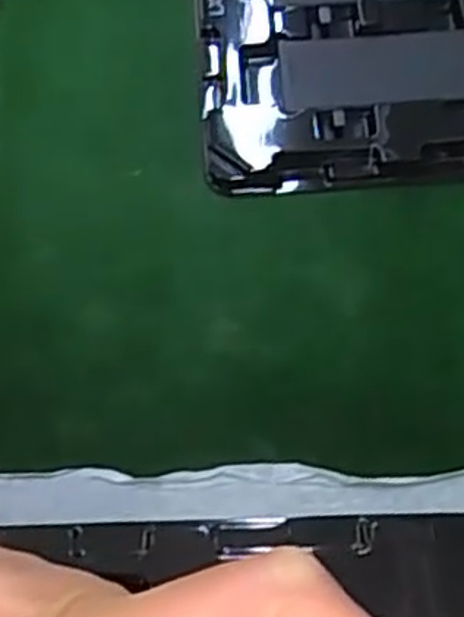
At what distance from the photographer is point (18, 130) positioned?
39.5cm

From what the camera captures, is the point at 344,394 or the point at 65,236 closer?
the point at 344,394

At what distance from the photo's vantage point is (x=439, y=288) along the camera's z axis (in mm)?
356

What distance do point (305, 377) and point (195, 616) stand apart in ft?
0.672

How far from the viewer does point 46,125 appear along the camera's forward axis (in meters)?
0.394

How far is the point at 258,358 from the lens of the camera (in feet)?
1.136

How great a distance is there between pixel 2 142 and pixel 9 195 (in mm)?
25

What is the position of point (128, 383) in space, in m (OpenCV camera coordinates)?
(-0.039, 0.028, 0.349)

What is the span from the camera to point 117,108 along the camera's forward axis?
396 millimetres

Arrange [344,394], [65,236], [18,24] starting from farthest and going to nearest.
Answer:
[18,24] → [65,236] → [344,394]

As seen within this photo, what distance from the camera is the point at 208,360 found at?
1.140 ft

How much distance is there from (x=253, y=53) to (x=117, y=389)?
0.159 metres

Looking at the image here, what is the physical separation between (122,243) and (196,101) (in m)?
0.072

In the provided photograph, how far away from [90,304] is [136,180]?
5.9 cm

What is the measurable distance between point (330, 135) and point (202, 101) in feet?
0.189

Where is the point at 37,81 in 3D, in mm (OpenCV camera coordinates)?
(-84, -99, 405)

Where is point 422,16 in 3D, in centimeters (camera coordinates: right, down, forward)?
(8.4, -13.0, 40.5)

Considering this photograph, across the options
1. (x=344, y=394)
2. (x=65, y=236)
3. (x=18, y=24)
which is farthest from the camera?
(x=18, y=24)

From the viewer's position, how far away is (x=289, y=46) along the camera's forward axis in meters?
0.401

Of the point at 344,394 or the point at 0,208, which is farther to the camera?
the point at 0,208

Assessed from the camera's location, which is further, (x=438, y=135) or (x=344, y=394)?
(x=438, y=135)

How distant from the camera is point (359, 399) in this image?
0.340 meters

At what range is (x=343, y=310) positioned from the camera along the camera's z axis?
35.4 cm
